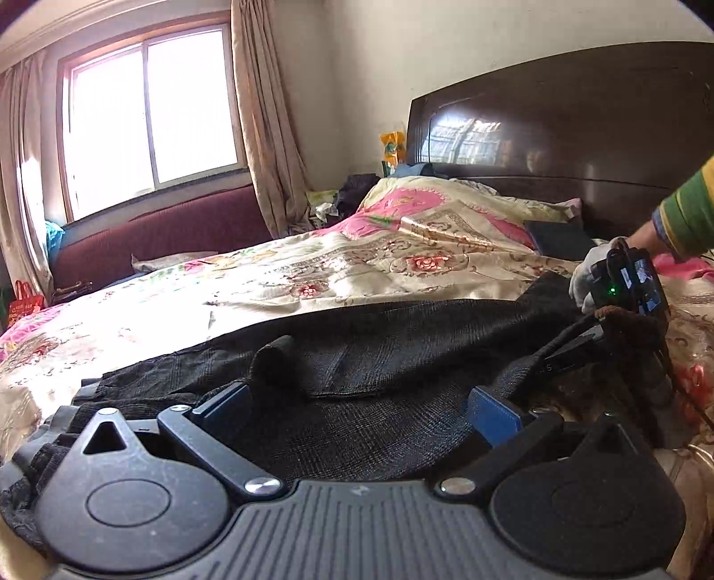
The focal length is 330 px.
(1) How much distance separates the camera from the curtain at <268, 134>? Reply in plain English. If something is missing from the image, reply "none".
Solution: The camera is 198.3 centimetres from the curtain at <268, 134>.
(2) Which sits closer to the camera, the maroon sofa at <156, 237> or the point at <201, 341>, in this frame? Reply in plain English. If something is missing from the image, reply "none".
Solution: The point at <201, 341> is nearer the lens.
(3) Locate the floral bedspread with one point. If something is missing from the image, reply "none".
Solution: <277, 277>
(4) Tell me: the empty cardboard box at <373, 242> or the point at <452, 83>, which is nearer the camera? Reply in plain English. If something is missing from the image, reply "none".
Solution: none
